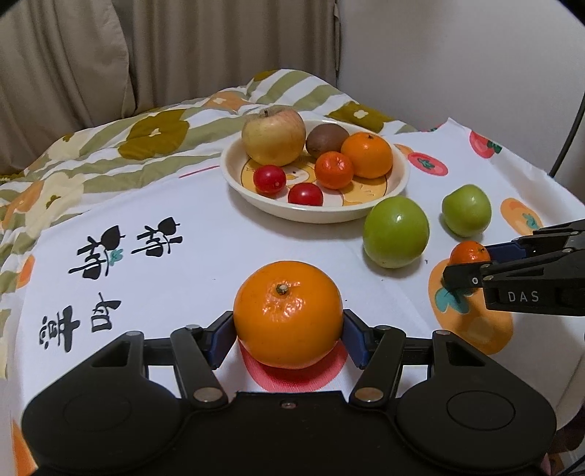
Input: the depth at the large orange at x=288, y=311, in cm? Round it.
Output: approximately 12 cm
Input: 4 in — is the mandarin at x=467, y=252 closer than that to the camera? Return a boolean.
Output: false
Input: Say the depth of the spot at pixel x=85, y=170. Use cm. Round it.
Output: approximately 66 cm
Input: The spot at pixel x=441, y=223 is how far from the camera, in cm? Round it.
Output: approximately 25 cm
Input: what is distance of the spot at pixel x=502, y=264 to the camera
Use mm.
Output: approximately 127 mm
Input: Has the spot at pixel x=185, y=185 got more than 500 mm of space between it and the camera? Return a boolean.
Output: false
